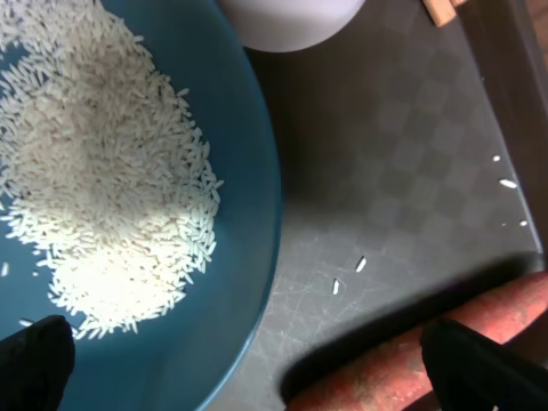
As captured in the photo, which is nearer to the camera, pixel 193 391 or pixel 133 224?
pixel 193 391

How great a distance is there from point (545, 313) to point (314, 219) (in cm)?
10.6

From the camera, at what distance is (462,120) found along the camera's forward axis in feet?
0.522

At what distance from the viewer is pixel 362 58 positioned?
0.153m

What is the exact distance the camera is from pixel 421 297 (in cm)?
17.0

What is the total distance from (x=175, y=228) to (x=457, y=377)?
112 millimetres

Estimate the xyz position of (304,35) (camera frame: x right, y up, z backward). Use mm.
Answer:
(12, 68, -150)

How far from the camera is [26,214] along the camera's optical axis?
15.0 centimetres

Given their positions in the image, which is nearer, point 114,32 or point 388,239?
point 114,32

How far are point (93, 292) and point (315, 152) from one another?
0.115 m

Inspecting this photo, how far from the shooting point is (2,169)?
0.148 meters

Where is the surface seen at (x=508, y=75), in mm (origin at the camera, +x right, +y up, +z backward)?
(91, 51, -151)

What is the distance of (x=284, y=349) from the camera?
0.562ft

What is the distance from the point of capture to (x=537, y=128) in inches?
5.97

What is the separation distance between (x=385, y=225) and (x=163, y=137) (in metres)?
0.101

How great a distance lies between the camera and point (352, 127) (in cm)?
15.7

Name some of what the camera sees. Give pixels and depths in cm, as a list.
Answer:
- carrot [392, 368]: 15.1 cm
